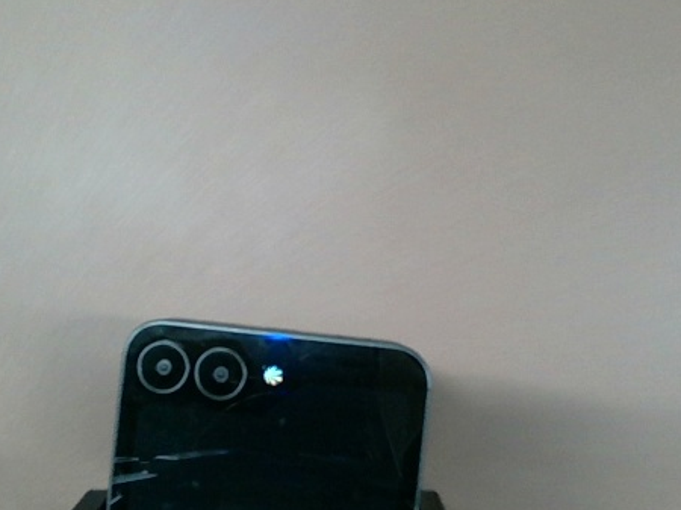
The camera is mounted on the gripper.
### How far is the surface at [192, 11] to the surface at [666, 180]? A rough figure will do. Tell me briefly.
The surface at [192, 11] and the surface at [666, 180] sit about 16 cm from each other.

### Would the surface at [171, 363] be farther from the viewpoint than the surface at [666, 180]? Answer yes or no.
No

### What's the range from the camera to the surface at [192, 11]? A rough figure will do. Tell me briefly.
The z-distance from the camera to the surface at [192, 11] is 19 cm.

